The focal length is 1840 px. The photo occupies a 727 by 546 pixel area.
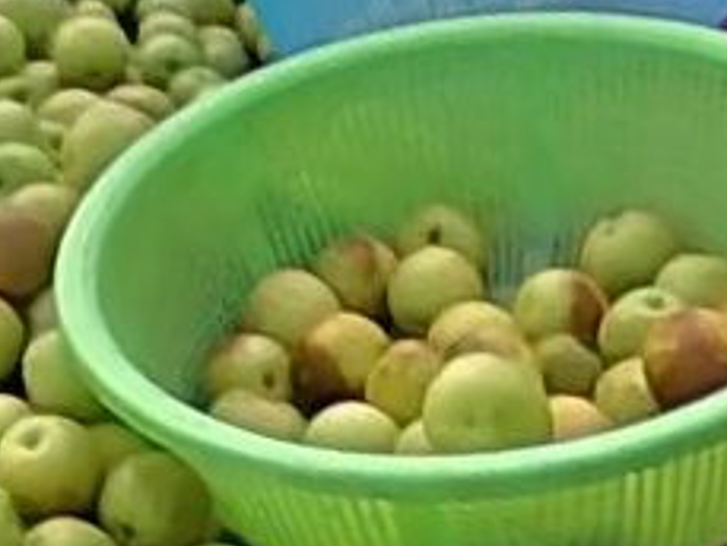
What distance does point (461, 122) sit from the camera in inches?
29.71

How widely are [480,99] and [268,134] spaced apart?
0.090 metres

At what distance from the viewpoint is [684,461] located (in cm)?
49.9

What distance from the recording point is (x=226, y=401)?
0.639 metres

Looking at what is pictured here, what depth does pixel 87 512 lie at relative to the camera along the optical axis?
560 mm

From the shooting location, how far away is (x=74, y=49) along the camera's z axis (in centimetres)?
91.9

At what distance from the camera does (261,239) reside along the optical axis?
28.95 inches

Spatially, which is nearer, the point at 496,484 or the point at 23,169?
the point at 496,484

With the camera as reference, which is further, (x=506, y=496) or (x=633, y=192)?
(x=633, y=192)

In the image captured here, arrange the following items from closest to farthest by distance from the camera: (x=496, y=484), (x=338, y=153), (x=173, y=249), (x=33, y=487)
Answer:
(x=496, y=484) < (x=33, y=487) < (x=173, y=249) < (x=338, y=153)

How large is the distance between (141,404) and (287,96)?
0.696 feet

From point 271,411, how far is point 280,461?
0.124 metres

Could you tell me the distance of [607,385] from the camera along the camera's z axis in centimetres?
62.3

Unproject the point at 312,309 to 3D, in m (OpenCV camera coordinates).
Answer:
(-0.019, 0.014, 0.692)

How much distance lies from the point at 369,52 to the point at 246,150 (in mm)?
62

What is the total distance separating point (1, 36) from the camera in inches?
35.78

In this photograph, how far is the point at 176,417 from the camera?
1.764ft

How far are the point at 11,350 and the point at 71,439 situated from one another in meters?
0.080

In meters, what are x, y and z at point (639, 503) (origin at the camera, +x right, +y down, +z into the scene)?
(0.076, 0.063, 0.511)

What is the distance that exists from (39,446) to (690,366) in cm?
20.3

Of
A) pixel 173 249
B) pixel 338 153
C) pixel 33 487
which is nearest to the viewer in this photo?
pixel 33 487

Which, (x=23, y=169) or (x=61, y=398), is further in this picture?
(x=23, y=169)

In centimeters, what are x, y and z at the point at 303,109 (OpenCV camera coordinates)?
(-2.4, -6.5, 72.8)
